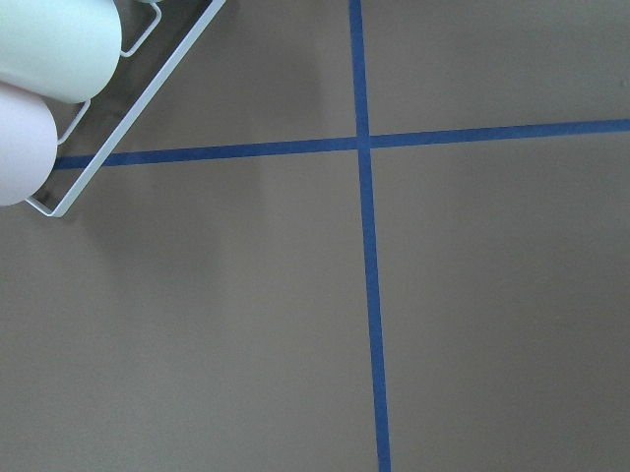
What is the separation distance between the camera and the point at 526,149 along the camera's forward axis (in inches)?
14.14

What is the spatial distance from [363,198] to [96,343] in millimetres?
242

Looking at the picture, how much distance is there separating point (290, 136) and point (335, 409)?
219mm

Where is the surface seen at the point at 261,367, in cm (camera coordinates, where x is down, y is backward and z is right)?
(10.2, -36.3, -4.3)

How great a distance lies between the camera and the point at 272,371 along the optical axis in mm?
362

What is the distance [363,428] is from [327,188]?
0.192 meters

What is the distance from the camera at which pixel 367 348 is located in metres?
0.361

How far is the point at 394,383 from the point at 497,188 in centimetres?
17.3

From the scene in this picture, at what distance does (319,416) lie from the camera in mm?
362

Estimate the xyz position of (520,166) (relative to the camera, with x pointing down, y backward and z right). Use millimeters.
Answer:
(-57, -359, 161)

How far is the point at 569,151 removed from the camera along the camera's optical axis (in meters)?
0.358

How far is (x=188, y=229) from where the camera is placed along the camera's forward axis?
36.4 centimetres

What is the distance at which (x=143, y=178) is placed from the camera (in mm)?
365

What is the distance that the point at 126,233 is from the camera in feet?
1.197

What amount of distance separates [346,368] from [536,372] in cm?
15.0

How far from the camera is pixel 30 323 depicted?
1.201ft

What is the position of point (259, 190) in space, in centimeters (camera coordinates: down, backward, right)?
(-3.8, -36.3, -4.4)

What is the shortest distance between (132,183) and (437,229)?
24.5cm
